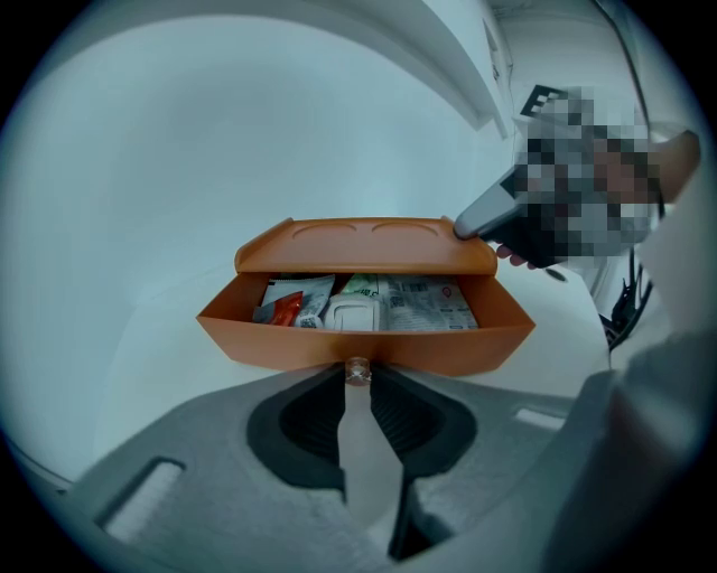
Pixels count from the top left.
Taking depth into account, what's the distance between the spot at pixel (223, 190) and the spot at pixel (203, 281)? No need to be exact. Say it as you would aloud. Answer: eighteen centimetres
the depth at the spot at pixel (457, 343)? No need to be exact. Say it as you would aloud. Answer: eleven centimetres
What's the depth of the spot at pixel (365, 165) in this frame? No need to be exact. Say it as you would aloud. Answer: forty-two centimetres
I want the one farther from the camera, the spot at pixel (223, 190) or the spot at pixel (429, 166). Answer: the spot at pixel (429, 166)
